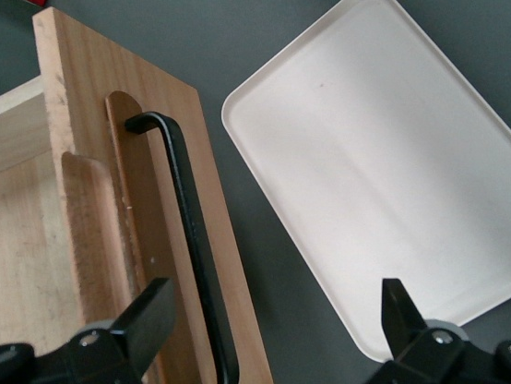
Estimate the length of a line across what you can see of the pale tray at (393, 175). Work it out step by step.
Actual span ≈ 38.1 cm
Edge pixels: (280, 53), (493, 307)
Span in the image = √((493 − 280)² + (307 − 53)²) = 331 px
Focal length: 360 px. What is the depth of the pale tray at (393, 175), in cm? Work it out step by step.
Distance = focal length × actual span / span in the image = 360 × 38.1 / 331 = 41.4 cm
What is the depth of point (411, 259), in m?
0.39
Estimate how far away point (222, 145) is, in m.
0.49
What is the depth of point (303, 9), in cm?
46.5
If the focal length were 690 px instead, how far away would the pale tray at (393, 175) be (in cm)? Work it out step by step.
Distance = focal length × actual span / span in the image = 690 × 38.1 / 331 = 79.4 cm
